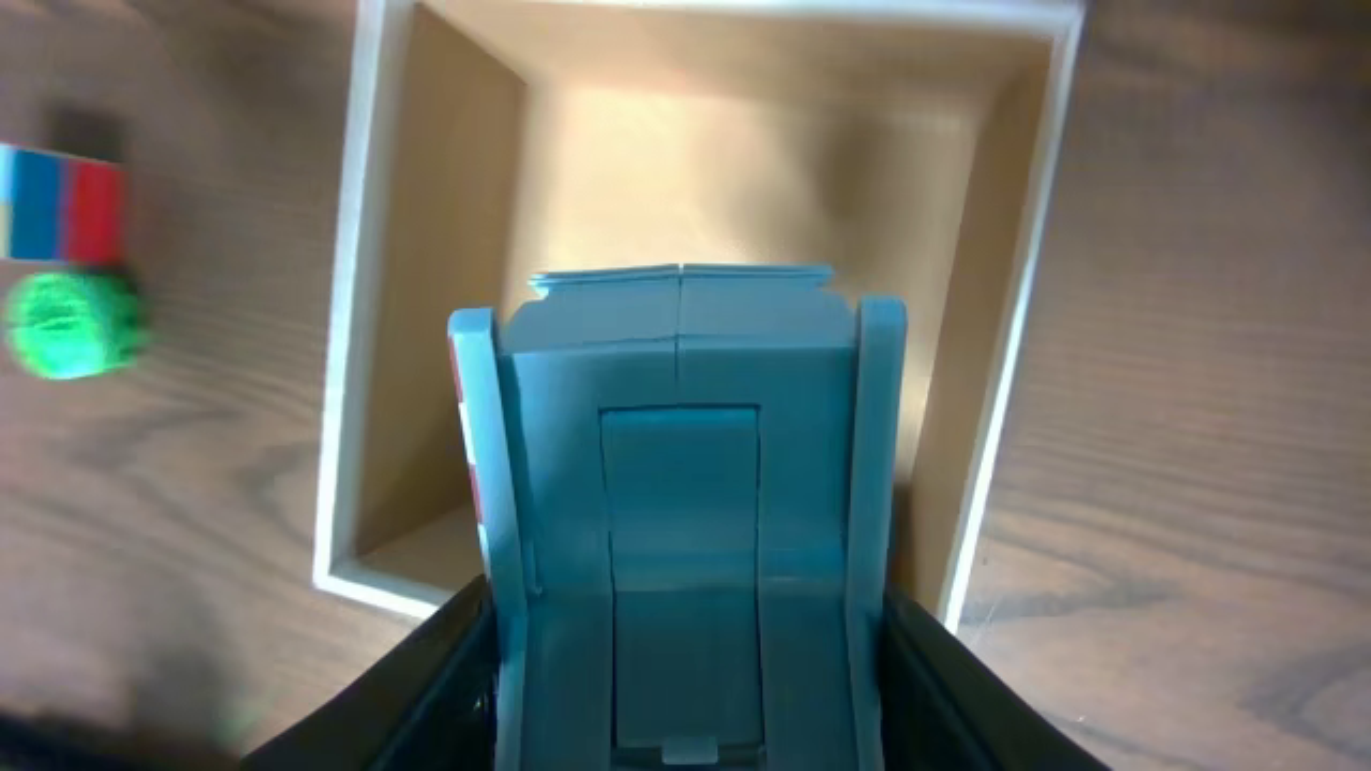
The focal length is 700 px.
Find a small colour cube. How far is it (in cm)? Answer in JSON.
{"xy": [58, 189], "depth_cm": 31.3}
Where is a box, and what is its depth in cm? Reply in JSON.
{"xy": [588, 135], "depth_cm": 28.6}
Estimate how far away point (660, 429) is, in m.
0.08
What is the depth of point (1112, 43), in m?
0.24
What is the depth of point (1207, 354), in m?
0.25
